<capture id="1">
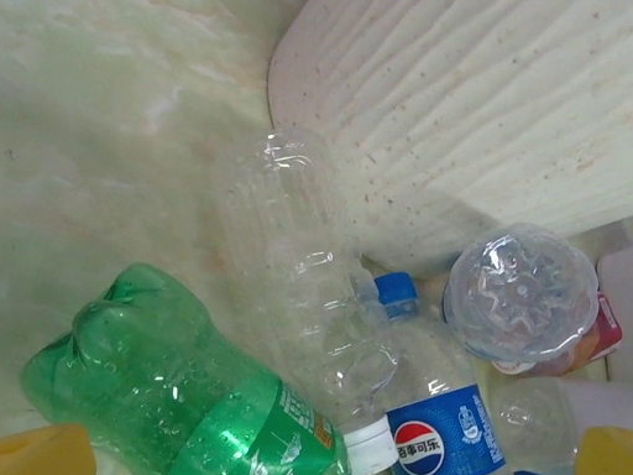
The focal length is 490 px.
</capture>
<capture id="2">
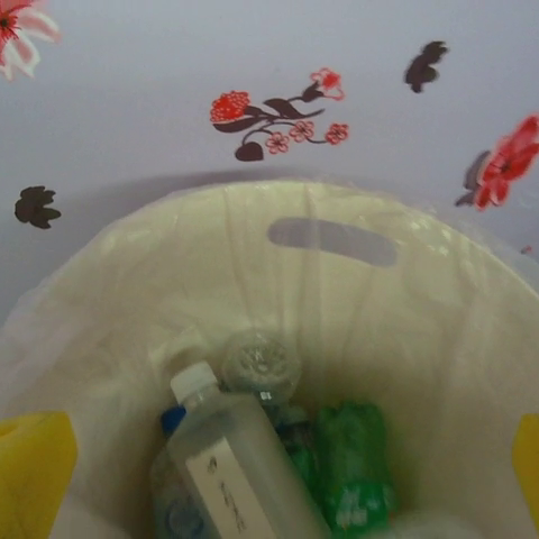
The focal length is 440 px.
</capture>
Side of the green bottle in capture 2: right.
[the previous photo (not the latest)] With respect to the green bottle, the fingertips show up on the right side of the frame.
